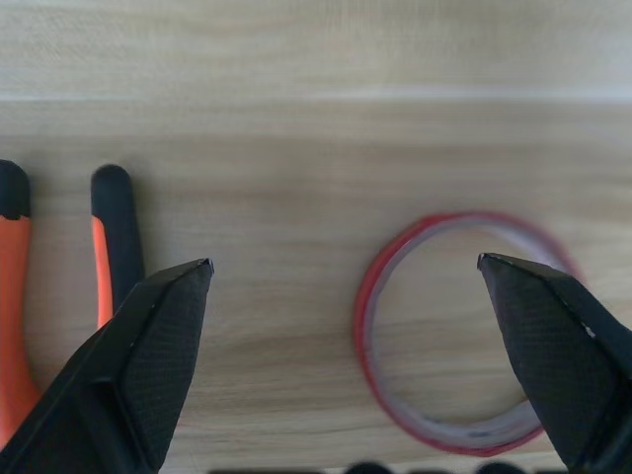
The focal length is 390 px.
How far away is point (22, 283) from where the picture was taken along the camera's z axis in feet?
0.411

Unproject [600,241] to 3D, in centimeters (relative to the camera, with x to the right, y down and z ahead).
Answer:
(11.8, 0.2, 15.6)

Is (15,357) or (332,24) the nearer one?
(15,357)

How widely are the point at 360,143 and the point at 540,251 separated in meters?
0.083

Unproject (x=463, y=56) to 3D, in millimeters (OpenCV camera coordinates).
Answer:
(62, -72, 155)

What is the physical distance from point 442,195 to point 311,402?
0.093 meters

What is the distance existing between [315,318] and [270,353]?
0.021 m

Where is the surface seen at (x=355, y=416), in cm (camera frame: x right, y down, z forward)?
(1.7, 6.7, 14.4)

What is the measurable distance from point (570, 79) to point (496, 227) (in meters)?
0.071

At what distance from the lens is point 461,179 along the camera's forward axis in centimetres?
15.2

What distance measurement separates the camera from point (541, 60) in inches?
6.22

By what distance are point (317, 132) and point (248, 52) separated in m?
0.039

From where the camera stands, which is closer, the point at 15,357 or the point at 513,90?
the point at 15,357

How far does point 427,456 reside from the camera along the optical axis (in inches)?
5.68

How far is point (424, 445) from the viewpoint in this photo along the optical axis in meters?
0.145

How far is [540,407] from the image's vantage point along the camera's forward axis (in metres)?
0.077

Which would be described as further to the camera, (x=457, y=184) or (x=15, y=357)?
(x=457, y=184)

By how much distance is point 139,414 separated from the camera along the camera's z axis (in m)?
0.064

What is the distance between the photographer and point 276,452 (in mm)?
140

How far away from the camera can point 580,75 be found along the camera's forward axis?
0.525 ft

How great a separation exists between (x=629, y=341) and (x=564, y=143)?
0.122 meters
